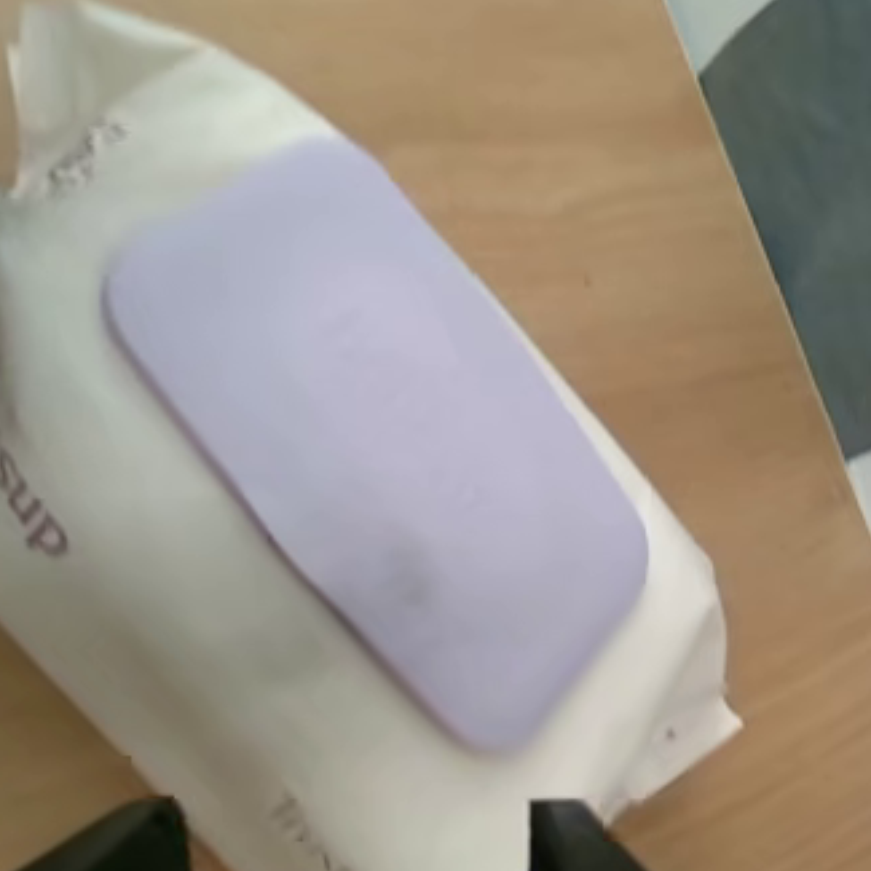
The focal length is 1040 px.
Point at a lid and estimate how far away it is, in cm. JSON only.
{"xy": [381, 435], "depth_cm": 19.1}
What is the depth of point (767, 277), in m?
0.37
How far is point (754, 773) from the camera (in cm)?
31.1
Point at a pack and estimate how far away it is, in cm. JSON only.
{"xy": [234, 730], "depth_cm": 18.1}
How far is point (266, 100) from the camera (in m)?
0.20
